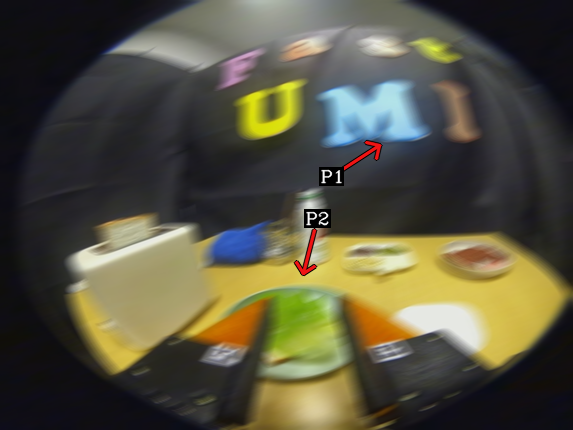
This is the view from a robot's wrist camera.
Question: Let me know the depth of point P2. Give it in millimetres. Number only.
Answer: 419

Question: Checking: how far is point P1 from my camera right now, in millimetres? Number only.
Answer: 555

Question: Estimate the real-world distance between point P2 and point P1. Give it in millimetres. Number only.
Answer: 509

